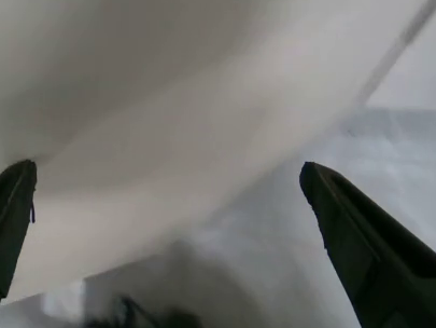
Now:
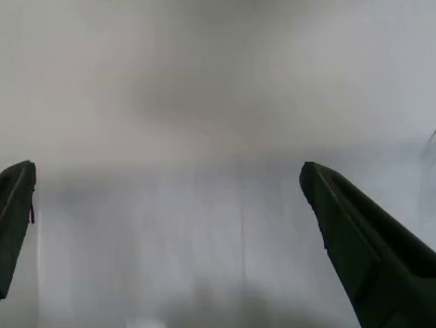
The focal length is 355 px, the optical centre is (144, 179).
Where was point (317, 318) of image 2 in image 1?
[236, 255]
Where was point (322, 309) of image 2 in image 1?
[242, 247]
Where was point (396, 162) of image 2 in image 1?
[326, 132]
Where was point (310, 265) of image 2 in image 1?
[240, 210]
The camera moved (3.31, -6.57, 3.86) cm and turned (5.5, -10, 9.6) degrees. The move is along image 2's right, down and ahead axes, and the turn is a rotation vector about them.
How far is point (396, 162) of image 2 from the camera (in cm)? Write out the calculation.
Same point in image 1: (326, 132)
Lens distortion: small
Without the rotation = (326, 132) rotated by (-5.5, 10, -9.6) degrees = (400, 125)
Disparity in y = 125 - 162 = -37 px
Pixels from centre = 125 - 179 = -54 px
Depth = (focal length * move down - pixels from centre * move ahead) / disparity = (355 * (-6.57) - (-54) * 3.86) / (-37) = (-2332.35 - (-208.44)) / (-37) = -2123.91 / (-37) = 57.4 cm
